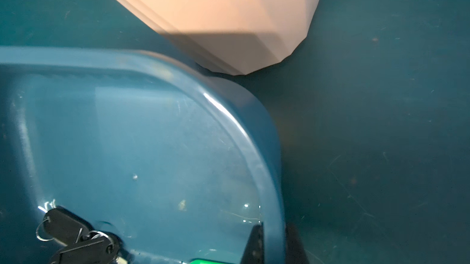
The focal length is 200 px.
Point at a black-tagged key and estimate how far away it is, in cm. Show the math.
Position in the image: (66, 227)
Opposite edges: (45, 214), (81, 237)
Apparent size = √((81 − 45)² + (237 − 214)²) = 43 px
Physical size ≈ 3.6 cm
Depth = focal length × physical size / apparent size = 200 × 3.6 / 43 = 16.7 cm
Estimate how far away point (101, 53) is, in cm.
6.6
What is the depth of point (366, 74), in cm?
18.6
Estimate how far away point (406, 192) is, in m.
0.152
